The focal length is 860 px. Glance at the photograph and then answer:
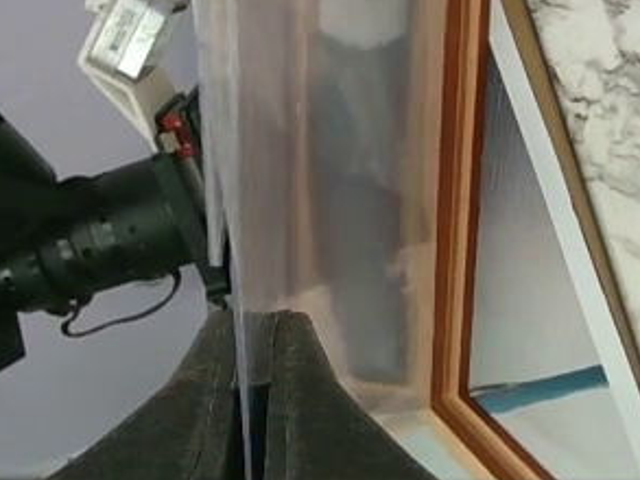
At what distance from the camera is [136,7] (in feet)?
1.191

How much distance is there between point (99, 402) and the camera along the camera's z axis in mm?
928

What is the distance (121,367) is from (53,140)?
0.259 m

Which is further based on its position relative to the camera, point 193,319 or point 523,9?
point 193,319

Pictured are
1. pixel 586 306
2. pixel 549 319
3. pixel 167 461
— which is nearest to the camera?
pixel 167 461

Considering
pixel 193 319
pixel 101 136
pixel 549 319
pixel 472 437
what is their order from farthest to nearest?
1. pixel 193 319
2. pixel 101 136
3. pixel 472 437
4. pixel 549 319

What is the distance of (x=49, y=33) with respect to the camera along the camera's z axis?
2.636 ft

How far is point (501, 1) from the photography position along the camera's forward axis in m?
0.357

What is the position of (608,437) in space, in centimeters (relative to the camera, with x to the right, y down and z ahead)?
(11.6, 7.9, 34.9)

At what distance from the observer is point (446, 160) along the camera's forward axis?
0.399 metres

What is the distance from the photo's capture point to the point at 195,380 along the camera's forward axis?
4.14 inches

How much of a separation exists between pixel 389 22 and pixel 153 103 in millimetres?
114

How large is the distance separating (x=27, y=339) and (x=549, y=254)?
661 mm

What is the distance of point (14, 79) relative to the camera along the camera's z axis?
802mm

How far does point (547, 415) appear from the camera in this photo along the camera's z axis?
38.8 centimetres

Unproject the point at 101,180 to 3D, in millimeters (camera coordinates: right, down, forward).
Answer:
(-104, -29, 407)

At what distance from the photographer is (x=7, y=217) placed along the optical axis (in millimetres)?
376

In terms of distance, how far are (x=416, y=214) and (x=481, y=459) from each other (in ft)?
0.400

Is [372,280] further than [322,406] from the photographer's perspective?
Yes

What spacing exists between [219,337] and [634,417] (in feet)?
0.836

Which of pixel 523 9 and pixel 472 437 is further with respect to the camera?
pixel 472 437

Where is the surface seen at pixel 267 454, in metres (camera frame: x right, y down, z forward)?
(-0.005, 0.021, 0.084)

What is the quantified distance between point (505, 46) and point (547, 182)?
6.0 cm
